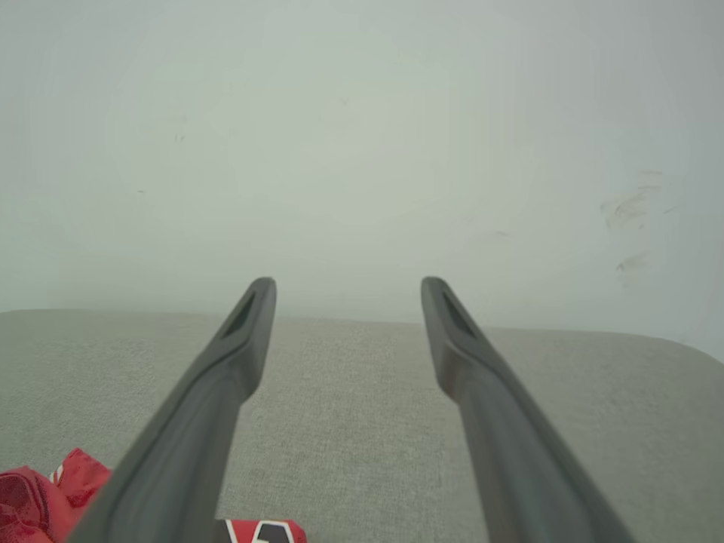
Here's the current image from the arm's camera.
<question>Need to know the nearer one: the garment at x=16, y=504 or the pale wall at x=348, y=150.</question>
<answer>The garment.</answer>
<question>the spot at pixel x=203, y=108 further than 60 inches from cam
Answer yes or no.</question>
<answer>No.</answer>
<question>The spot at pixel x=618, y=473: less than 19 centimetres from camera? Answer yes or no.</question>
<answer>No.</answer>
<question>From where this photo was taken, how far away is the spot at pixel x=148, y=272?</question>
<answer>Approximately 74.5 centimetres.</answer>
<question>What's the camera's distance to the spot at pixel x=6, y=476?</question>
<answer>Approximately 20.4 centimetres.</answer>
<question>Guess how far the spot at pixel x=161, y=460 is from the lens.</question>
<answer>Approximately 5.7 centimetres.</answer>
